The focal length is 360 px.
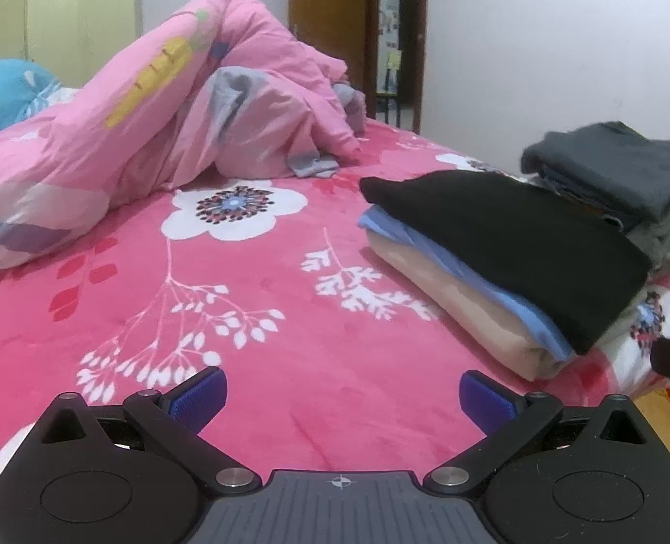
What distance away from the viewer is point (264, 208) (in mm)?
565

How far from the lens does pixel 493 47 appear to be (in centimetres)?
137.4

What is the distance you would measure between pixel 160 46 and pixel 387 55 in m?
3.107

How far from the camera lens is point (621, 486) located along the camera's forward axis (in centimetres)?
4.4

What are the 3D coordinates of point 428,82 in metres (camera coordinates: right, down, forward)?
(0.536, -1.113, 1.878)

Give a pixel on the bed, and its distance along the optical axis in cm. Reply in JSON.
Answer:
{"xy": [244, 306], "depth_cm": 35.6}

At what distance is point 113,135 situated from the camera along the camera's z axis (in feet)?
1.508

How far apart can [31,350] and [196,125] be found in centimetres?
46.7

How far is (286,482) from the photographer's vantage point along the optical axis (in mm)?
59

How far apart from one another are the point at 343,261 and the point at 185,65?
19.19 inches

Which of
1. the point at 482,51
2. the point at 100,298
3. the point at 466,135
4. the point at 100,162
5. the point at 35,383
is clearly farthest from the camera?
the point at 466,135

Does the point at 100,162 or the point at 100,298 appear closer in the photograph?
the point at 100,298

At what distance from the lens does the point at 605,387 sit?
25.9cm

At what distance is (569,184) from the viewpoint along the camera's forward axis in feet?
1.352

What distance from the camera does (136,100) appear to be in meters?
0.476

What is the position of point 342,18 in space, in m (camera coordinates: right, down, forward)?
(0.038, -1.775, 2.101)

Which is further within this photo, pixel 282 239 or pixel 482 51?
pixel 482 51

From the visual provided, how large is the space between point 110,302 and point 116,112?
0.988ft

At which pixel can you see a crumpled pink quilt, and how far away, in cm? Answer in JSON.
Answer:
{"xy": [147, 127], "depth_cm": 53.2}
